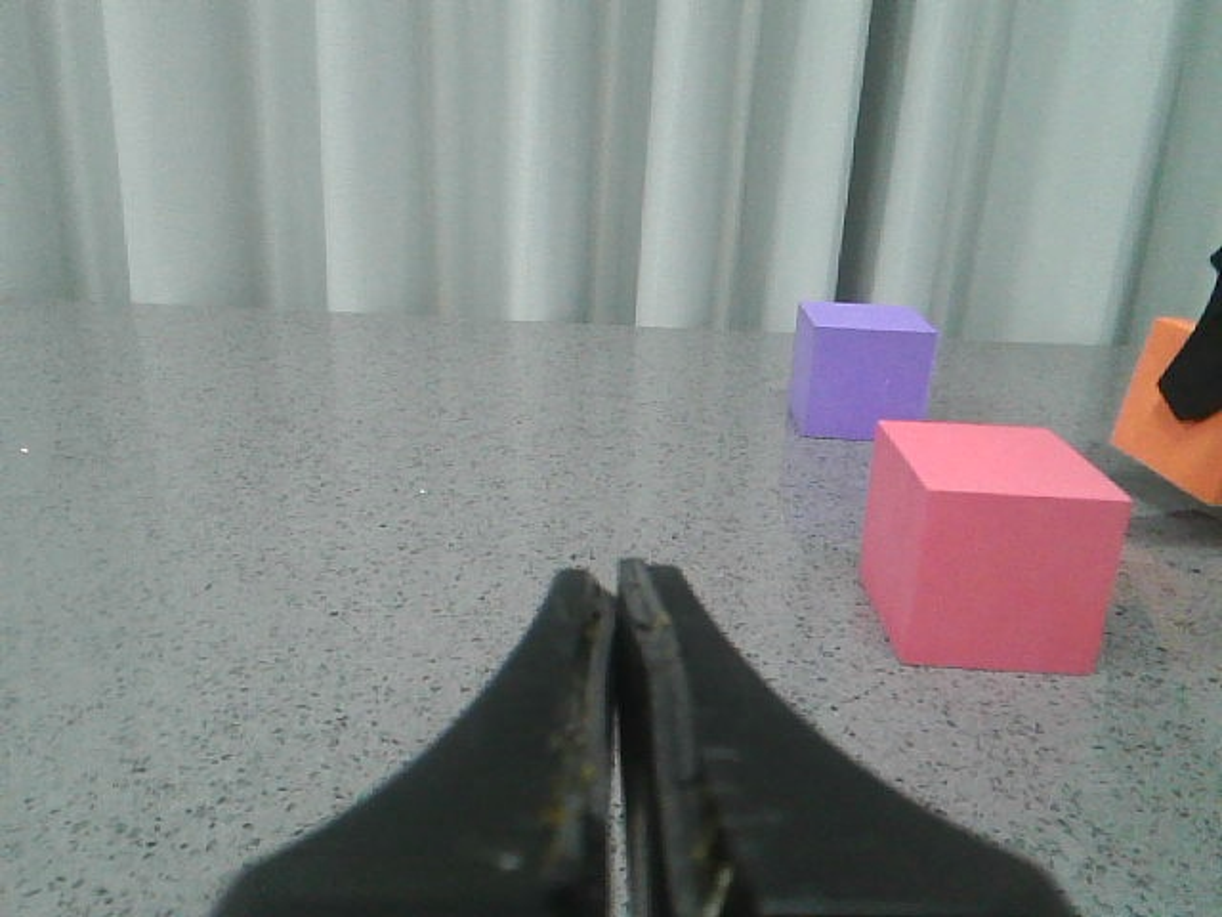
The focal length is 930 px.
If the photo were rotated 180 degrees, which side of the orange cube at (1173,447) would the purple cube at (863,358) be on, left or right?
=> right
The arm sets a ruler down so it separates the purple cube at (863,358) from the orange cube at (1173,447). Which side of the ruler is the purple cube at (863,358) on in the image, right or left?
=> left
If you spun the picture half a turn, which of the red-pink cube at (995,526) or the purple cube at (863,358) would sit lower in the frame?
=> the purple cube
